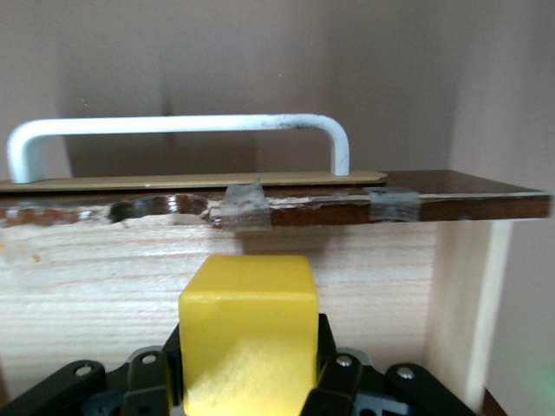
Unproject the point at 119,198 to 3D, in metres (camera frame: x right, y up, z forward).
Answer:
(-0.070, 0.005, 0.147)

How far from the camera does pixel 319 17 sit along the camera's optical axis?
0.28 m

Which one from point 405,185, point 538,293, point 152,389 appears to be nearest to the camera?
point 152,389

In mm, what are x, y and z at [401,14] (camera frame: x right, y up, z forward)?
(103, 165, 281)

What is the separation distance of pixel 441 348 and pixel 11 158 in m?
0.29

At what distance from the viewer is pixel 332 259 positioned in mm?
226

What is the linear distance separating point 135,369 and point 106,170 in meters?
0.25

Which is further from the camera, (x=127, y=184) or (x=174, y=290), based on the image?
(x=174, y=290)

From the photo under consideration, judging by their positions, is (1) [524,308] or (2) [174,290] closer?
(2) [174,290]

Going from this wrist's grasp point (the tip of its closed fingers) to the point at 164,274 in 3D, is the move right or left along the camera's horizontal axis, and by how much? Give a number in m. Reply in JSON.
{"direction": "left", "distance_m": 0.065}

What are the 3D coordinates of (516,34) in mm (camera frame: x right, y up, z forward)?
(204, 151, 287)

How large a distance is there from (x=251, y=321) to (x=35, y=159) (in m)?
0.14

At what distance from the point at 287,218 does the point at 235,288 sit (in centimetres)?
3.8

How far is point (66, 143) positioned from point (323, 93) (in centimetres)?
23.9

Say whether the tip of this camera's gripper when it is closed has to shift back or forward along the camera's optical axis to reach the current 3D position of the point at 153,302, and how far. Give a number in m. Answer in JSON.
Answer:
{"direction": "forward", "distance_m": 0.063}

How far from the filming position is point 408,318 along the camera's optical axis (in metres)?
0.24

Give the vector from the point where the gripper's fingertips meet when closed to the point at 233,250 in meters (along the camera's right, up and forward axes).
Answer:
(-0.019, 0.033, 0.056)

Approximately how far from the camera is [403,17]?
0.924 ft

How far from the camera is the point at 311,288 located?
0.13 meters

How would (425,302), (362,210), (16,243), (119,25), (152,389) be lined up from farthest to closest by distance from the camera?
(119,25), (425,302), (16,243), (362,210), (152,389)

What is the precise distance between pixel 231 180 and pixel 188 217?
33 mm

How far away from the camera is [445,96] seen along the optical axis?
302 millimetres

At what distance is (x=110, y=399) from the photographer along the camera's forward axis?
10.3 cm

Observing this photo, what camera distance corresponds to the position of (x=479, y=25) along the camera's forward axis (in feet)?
0.93

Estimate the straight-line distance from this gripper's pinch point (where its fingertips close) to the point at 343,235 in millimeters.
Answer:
89

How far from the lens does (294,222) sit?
145mm

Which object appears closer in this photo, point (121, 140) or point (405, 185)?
point (405, 185)
